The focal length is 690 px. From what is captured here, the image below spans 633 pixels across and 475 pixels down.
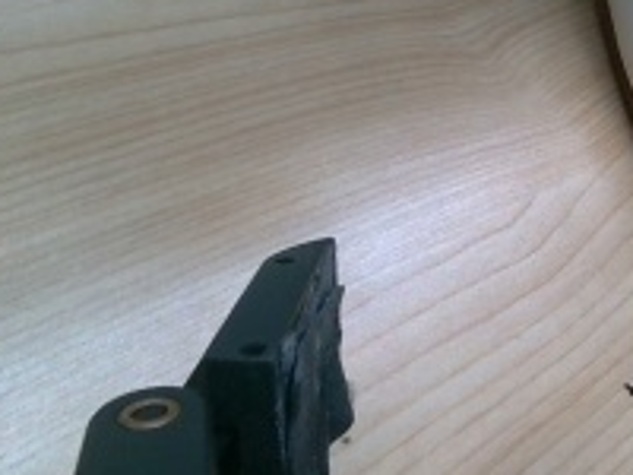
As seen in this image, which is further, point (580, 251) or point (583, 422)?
point (580, 251)

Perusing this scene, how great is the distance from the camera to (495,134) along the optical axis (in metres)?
0.198

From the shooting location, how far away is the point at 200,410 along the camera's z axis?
73 mm

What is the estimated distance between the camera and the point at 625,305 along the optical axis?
0.183 metres

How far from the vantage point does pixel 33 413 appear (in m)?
0.140

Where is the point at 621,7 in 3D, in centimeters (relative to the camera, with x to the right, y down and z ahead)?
(9.6, -7.3, 20.9)

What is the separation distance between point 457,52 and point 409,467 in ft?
0.404

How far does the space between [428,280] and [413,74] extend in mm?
64

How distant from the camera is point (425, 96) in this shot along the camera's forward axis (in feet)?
0.646

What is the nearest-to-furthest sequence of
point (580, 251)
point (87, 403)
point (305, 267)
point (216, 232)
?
point (305, 267) < point (87, 403) < point (216, 232) < point (580, 251)

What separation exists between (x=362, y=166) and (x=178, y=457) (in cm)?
12.5

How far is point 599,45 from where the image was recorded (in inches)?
8.85

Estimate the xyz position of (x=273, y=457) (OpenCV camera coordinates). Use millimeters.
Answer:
(-5, 25, 77)

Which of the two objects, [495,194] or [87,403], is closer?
[87,403]

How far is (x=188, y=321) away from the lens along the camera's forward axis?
0.154m

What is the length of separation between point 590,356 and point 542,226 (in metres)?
0.039

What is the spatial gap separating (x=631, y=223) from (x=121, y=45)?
14.8cm

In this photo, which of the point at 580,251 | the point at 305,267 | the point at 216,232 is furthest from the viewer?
the point at 580,251

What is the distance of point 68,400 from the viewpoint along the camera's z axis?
0.467ft

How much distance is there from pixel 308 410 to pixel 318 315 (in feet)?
0.045

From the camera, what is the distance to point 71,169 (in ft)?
0.536

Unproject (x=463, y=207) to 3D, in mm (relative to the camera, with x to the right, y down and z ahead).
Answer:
(40, -8, 184)
